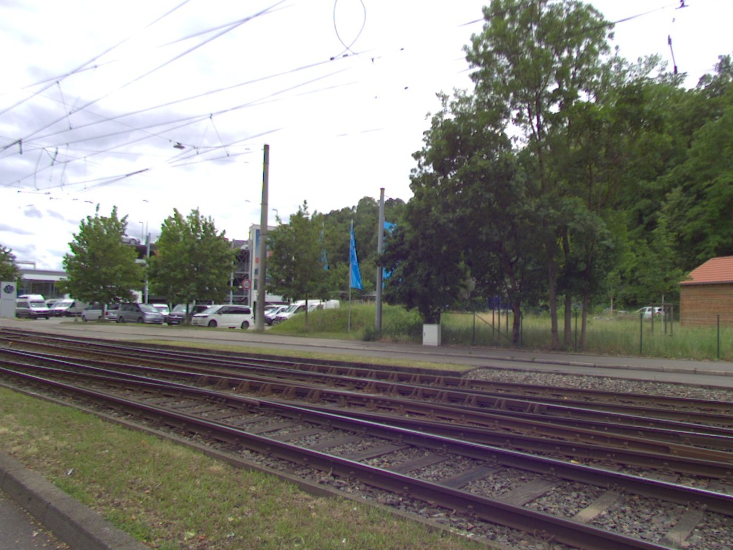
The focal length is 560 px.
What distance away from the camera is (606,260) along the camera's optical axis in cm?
2172

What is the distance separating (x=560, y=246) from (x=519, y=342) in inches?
177

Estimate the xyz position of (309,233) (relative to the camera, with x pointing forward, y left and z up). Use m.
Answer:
(32.63, 3.27, 2.34)

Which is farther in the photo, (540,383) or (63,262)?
(63,262)

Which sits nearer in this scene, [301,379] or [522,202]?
[301,379]

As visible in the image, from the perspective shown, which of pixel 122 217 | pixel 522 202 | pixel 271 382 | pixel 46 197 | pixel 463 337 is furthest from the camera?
pixel 122 217

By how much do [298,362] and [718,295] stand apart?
92.4 ft

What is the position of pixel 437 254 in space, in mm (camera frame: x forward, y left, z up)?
(25715, -3329, 921)

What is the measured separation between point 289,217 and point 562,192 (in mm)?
16982

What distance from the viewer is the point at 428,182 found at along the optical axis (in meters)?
24.1

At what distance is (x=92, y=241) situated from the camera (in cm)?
4726

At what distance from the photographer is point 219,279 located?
41.3m

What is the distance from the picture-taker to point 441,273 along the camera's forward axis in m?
26.1

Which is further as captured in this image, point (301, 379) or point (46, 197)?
point (46, 197)

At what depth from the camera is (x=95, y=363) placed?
16630 millimetres

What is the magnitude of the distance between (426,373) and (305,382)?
3010 millimetres

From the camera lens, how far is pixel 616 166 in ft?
68.6

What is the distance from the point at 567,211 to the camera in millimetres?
19142

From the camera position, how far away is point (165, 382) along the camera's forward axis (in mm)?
12488

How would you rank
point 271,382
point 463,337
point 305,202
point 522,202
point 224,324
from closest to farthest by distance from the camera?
point 271,382, point 522,202, point 463,337, point 305,202, point 224,324

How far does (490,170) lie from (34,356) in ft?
50.3

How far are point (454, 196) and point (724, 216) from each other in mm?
40908

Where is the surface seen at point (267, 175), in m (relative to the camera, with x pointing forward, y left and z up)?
(34.64, 5.99, 5.91)
